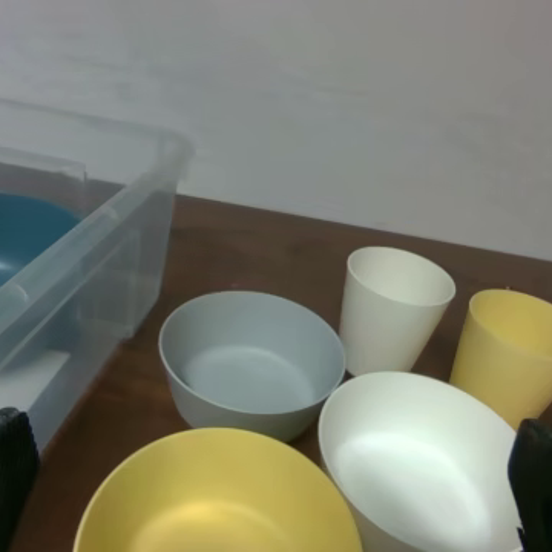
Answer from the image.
Operator: Which side of the yellow cup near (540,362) is its far side from the gripper, right or left, as the camera sees it?
Robot: right
Operator: Someone who gets it right says the yellow cup is on which side of the gripper in the camera view, right or left?
Robot: right
